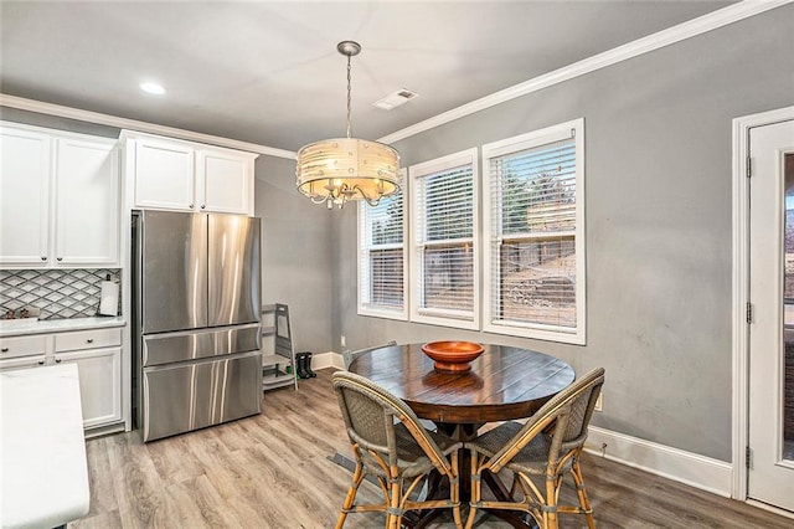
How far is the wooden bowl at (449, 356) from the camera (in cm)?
218.9
